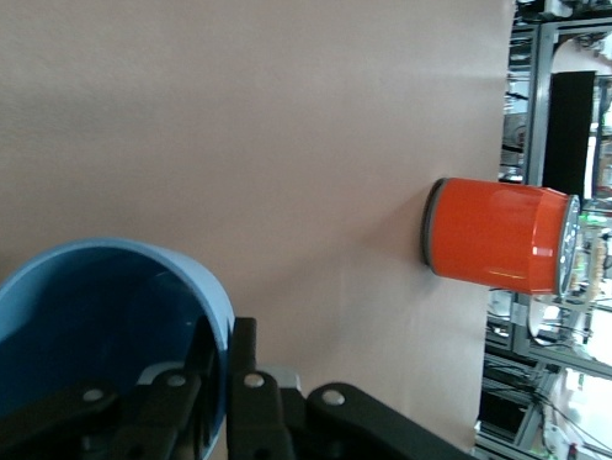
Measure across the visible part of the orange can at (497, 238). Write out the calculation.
Physical span ≈ 16.2 cm
Edge pixels: (490, 286), (506, 184)
Span in the image = √((506 - 490)² + (286 - 184)²) = 103 px
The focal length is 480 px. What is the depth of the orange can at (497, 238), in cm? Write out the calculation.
Distance from the camera = focal length × physical span / span in the image = 480 × 16.2 / 103 = 75.5 cm
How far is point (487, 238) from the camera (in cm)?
72.0
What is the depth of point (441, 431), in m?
0.985
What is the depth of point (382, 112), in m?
0.639
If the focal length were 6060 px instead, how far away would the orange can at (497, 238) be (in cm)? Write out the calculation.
Distance from the camera = focal length × physical span / span in the image = 6060 × 16.2 / 103 = 953.1 cm
